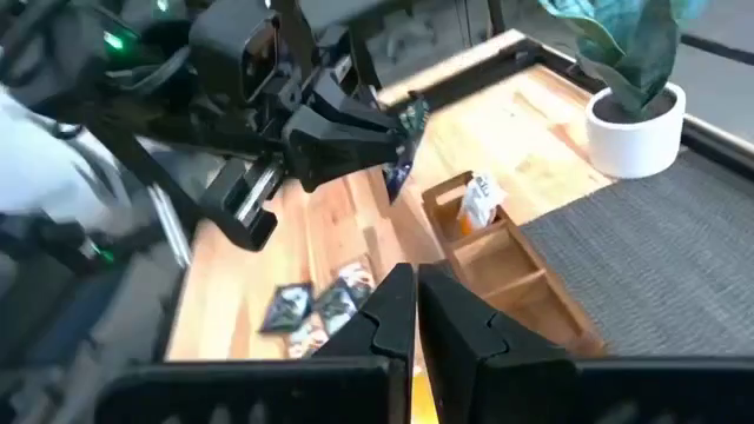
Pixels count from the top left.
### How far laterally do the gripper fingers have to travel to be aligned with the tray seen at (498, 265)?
It's 116 mm to the right.

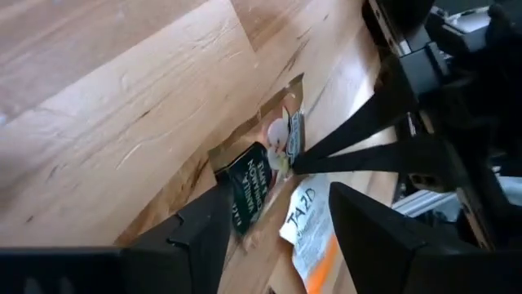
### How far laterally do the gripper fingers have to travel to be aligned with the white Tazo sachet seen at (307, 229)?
It's 17 mm to the right.

